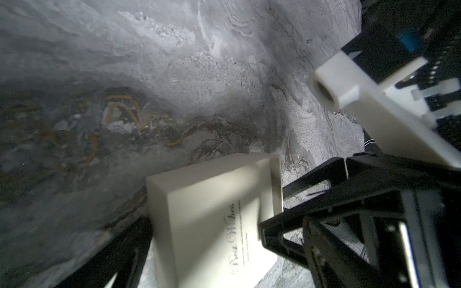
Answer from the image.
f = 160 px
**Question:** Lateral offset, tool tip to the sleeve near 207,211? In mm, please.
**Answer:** 11 mm to the left.

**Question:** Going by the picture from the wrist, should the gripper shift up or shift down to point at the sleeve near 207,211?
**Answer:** Up.

